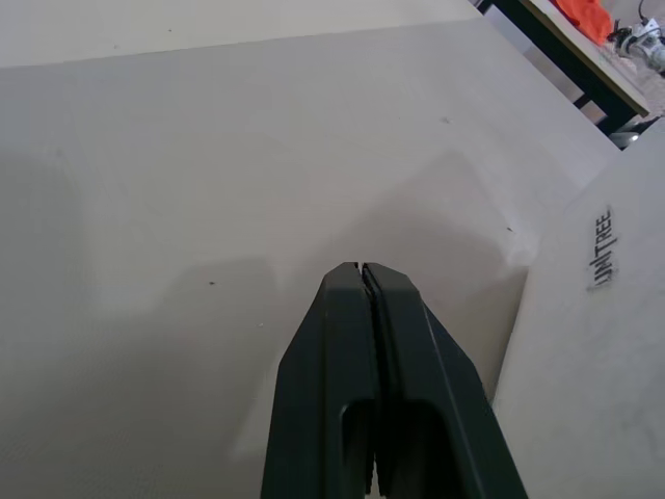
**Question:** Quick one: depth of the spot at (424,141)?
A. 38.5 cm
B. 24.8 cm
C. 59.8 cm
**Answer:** B.

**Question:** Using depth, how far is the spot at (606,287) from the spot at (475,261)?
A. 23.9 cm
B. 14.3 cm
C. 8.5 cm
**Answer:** C.

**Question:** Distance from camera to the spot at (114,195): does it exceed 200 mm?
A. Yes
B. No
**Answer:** B.

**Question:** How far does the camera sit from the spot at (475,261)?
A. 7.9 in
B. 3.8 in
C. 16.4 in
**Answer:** A.

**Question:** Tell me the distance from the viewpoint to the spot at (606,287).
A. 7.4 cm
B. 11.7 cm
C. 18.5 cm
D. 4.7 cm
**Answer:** B.

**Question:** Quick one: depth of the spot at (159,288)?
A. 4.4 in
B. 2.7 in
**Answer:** A.

